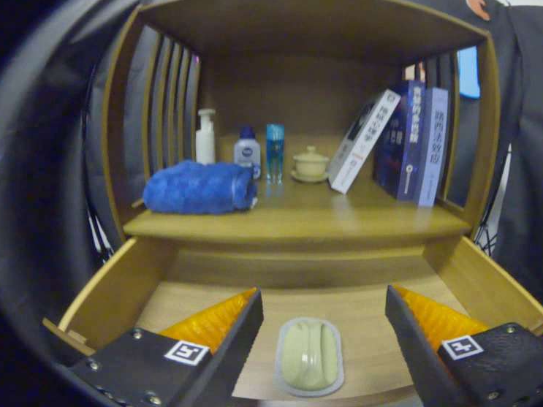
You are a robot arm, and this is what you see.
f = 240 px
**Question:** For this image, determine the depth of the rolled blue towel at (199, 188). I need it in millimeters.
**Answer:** About 328mm.

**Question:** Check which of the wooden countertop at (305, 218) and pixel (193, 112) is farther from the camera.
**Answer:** That would be pixel (193, 112).

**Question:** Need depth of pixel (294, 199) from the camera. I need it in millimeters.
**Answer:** It's roughly 414mm from the lens.

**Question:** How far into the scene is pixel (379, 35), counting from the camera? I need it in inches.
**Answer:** The depth is 12.1in.

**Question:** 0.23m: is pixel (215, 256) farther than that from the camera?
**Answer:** Yes

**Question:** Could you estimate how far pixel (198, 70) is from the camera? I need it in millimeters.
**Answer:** Looks like 472mm.

